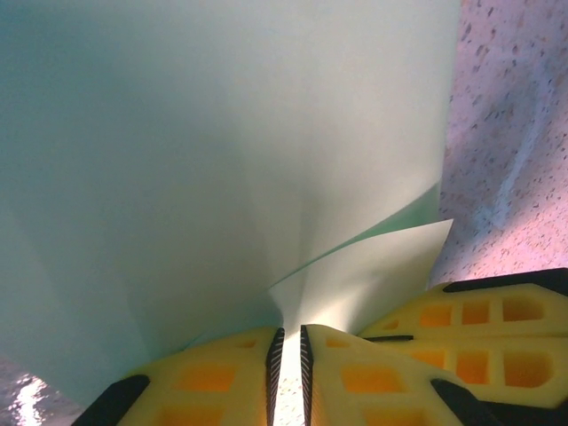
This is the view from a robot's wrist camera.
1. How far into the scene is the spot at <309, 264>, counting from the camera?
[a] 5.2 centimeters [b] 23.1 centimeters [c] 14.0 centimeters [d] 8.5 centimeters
[d]
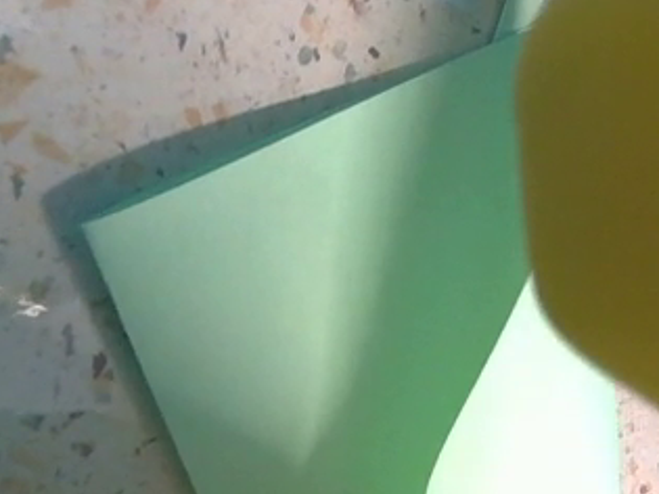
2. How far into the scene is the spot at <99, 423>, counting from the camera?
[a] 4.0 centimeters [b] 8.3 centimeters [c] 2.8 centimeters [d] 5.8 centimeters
[b]
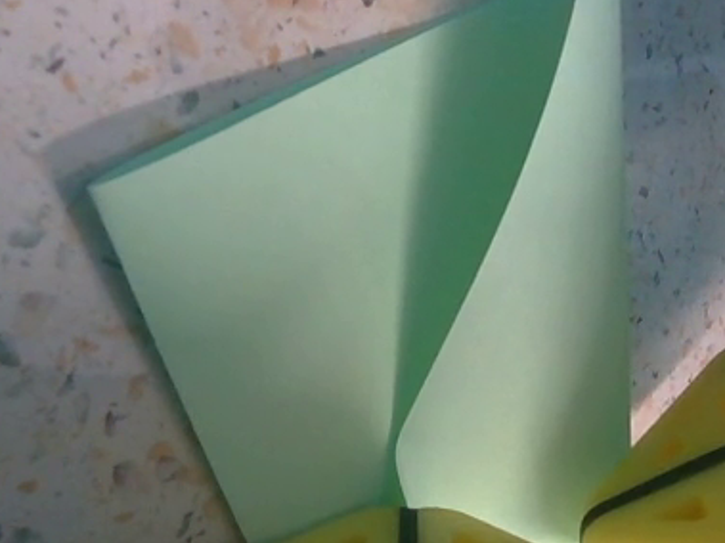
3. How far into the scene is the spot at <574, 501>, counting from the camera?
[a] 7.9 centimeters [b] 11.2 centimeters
[b]
